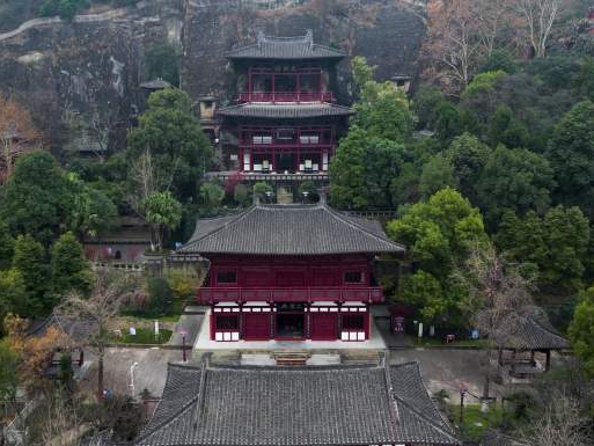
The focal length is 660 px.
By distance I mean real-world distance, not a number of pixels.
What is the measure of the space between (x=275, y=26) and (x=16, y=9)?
25.5 metres

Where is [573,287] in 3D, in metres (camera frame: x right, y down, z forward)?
(13.98, 3.28, 33.47)

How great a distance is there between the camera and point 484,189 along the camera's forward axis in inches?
1425

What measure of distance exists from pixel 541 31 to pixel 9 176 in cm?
3950

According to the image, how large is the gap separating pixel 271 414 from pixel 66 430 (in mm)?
8076

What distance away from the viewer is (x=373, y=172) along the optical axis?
40.1 m

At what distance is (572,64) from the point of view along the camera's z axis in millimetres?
44267

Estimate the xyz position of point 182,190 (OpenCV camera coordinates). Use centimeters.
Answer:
(-786, -222, 4473)

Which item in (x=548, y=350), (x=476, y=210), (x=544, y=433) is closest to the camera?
(x=544, y=433)

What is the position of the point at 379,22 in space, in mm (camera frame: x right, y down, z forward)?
(7635, -18630, 61139)

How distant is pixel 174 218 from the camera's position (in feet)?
128

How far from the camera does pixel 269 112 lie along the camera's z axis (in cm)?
4790

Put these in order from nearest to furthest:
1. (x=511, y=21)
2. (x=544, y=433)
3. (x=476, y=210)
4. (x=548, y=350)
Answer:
(x=544, y=433) < (x=548, y=350) < (x=476, y=210) < (x=511, y=21)

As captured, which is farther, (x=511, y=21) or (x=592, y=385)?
(x=511, y=21)

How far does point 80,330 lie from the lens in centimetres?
2853

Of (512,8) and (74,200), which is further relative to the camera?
(512,8)

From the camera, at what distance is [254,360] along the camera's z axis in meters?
30.5

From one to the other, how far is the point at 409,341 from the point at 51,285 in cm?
1808

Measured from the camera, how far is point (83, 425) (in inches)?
960

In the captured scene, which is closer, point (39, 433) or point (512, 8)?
point (39, 433)

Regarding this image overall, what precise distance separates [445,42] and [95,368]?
125 feet

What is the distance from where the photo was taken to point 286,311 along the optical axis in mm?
32184

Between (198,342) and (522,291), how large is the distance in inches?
604
